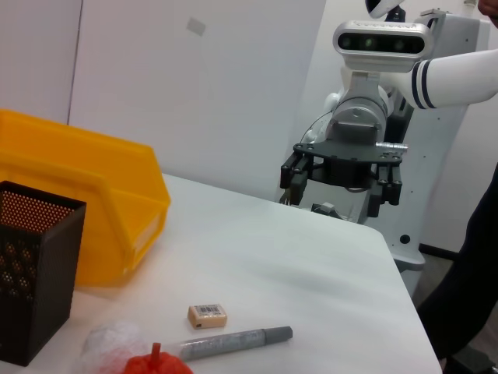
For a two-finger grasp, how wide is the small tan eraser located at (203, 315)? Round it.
0.02 m
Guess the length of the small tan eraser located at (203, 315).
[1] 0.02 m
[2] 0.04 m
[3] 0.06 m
[2] 0.04 m
